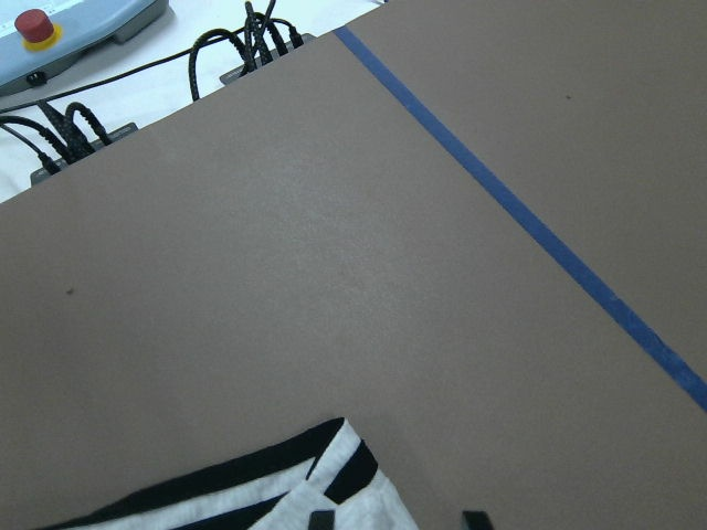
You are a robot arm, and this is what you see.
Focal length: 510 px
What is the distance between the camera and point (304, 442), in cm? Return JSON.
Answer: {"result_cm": 21.9}
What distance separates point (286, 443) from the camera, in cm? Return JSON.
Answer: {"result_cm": 22.0}
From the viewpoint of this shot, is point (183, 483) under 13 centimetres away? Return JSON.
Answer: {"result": false}
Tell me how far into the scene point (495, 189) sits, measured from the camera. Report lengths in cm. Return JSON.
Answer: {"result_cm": 27.7}
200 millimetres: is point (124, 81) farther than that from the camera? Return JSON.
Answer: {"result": true}
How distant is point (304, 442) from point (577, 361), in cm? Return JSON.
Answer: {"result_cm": 12.7}
